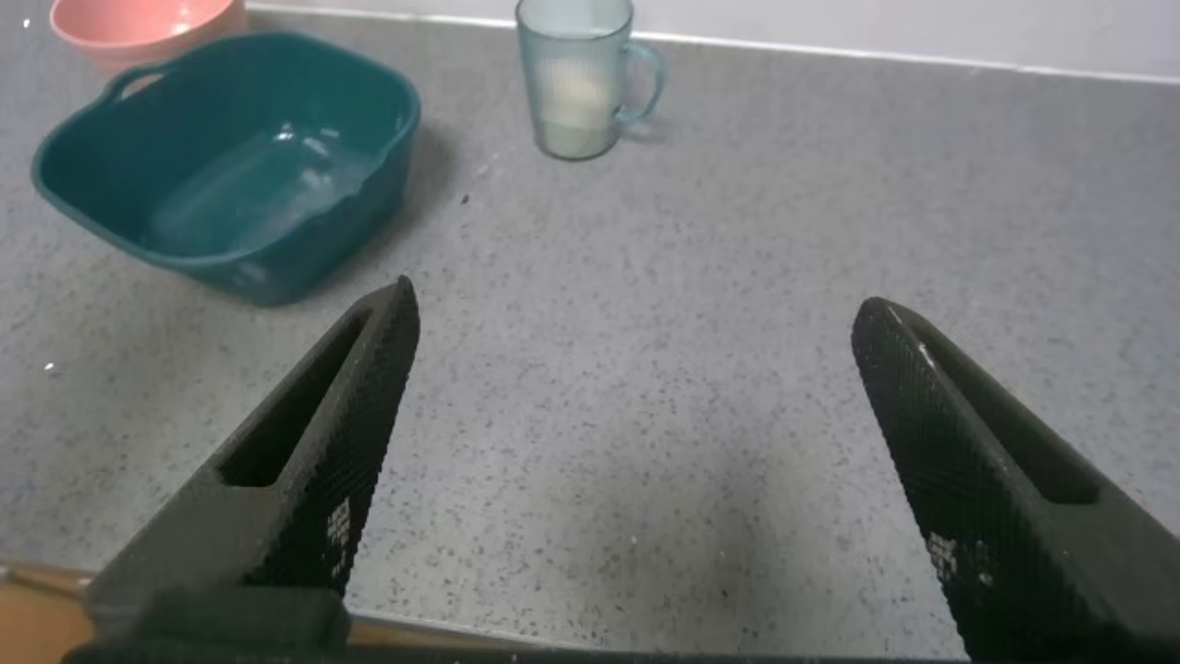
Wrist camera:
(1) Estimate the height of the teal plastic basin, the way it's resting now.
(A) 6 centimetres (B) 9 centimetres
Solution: B
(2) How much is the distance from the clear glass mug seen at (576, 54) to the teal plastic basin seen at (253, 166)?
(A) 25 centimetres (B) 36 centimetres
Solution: A
